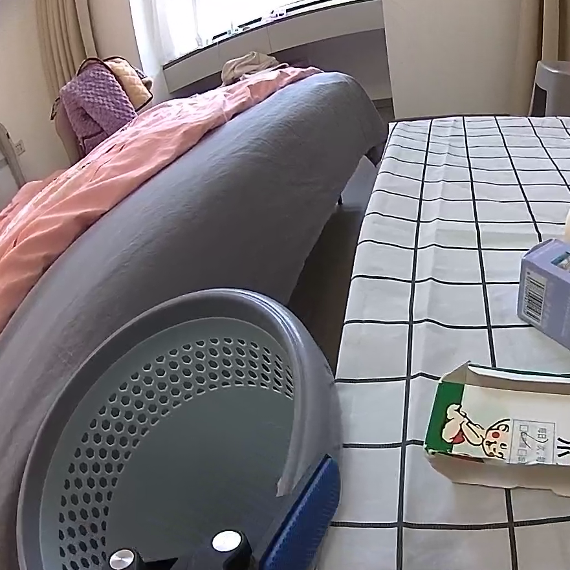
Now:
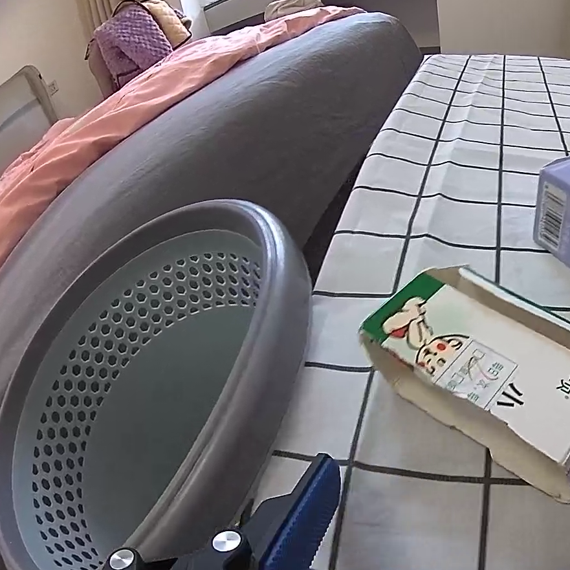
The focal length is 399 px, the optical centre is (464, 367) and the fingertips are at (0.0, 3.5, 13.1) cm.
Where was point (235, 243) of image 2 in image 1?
[244, 330]
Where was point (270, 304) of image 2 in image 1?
[306, 395]
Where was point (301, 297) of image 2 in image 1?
[329, 387]
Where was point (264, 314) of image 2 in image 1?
[305, 407]
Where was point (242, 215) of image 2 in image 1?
[248, 304]
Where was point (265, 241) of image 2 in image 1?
[284, 332]
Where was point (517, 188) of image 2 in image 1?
[498, 266]
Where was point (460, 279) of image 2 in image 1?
[471, 374]
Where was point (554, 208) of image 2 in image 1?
[535, 290]
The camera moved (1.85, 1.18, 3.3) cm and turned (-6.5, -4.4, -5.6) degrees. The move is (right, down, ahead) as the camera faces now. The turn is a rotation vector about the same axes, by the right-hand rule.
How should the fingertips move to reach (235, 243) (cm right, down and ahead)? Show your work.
Match in image 1: (244, 330)
Lens distortion: too large to triangulate
Estimated depth: about 21.4 cm
Right of the camera: about -14.5 cm
Down from the camera: about -7.9 cm
Offset = (right, down, depth) - fingertips = (-14.5, -7.9, 21.4) - (0.0, 3.5, 13.1) = (-14.5, -11.4, 8.3) cm
Between the fingers? no
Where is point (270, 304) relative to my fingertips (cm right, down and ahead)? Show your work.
Match in image 1: (306, 395)
Lens distortion: too large to triangulate
Estimated depth: about 14.1 cm
Right of the camera: about -7.6 cm
Down from the camera: about -2.5 cm
Offset = (right, down, depth) - fingertips = (-7.6, -2.5, 14.1) - (0.0, 3.5, 13.1) = (-7.6, -6.0, 1.0) cm
Between the fingers? no
